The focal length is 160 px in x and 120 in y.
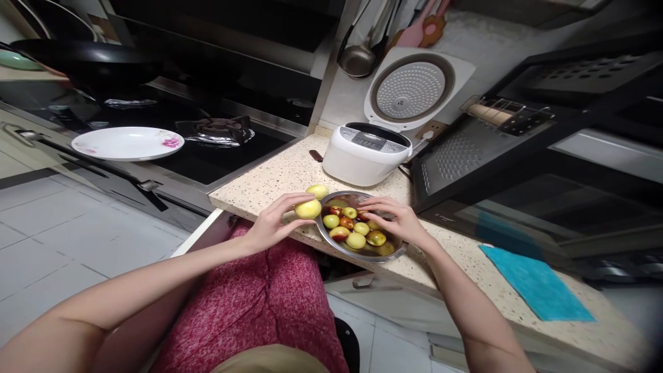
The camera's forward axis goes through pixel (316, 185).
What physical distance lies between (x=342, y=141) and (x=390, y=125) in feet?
0.981

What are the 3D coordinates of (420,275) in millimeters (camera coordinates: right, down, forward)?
(207, 240, 325)

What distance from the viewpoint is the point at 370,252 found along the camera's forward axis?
335 millimetres

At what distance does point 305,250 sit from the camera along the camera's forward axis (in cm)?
49.8

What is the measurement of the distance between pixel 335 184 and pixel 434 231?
12.31 inches

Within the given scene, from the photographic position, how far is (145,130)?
0.456m

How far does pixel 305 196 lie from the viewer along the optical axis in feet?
0.913

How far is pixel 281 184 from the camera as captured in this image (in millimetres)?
440

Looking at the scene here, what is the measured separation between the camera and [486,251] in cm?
42.8

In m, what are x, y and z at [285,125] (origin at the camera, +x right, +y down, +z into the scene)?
(-0.156, -0.391, 0.801)

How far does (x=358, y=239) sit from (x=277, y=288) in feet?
1.025

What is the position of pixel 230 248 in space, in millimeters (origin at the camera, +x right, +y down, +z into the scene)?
(-140, 135, 263)

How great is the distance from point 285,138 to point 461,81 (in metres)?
0.605

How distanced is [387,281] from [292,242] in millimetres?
294

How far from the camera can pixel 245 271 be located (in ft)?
1.378

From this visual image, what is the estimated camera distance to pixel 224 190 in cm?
38.2

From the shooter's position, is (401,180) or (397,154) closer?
(397,154)

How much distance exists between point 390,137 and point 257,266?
0.666 metres

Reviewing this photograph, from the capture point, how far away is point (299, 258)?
469 mm
